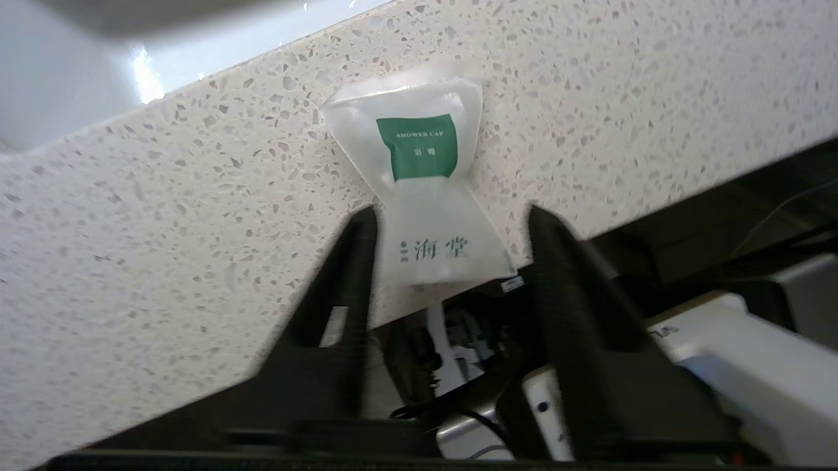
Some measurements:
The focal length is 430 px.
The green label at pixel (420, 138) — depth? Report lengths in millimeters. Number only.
154
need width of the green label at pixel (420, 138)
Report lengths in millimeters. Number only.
26
